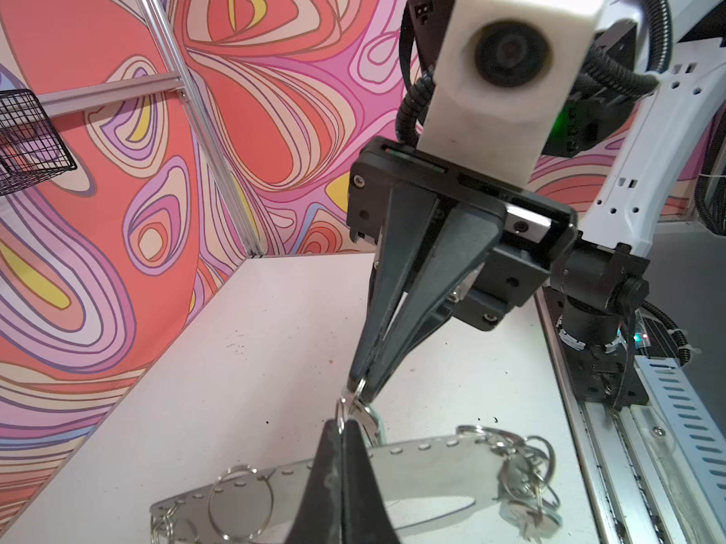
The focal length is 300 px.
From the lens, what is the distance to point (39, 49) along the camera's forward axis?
1.512 ft

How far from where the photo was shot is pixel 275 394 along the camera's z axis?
0.49 m

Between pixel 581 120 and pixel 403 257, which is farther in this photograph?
pixel 581 120

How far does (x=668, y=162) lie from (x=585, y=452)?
11.65 inches

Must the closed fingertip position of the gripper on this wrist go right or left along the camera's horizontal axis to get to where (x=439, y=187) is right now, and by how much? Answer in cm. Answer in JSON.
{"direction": "right", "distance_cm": 4.1}

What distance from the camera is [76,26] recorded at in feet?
1.67

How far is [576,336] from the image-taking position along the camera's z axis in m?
0.43

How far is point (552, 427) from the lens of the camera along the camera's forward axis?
0.38m

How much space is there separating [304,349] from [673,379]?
1.645 feet

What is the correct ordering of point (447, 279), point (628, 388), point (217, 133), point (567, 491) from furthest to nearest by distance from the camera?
point (217, 133) > point (628, 388) > point (567, 491) > point (447, 279)

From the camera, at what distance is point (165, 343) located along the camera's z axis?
664 mm

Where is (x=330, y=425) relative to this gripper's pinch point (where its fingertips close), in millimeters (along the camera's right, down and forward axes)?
(-2, -7, -5)

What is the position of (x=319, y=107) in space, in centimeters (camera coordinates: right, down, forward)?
(-9.8, -34.2, 66.5)

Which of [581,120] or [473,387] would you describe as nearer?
[581,120]

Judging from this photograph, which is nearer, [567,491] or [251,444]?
[567,491]

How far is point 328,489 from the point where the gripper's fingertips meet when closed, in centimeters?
2.8

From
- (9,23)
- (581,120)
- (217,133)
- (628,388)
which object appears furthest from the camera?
(217,133)

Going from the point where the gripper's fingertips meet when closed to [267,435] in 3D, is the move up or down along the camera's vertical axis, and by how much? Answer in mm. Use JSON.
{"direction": "down", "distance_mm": 172}

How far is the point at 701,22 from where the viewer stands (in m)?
0.31

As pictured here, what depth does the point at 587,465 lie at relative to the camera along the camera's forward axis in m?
0.34

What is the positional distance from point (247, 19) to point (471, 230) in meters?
0.73

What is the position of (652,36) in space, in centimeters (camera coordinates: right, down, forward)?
(20.0, -15.3, 22.5)

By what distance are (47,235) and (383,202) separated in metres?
0.63

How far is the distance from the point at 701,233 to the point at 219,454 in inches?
34.17

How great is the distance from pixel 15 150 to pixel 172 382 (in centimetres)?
43.1

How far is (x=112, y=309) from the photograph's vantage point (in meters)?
0.56

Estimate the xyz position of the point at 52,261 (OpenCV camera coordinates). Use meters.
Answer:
(-0.528, -0.016, 0.477)
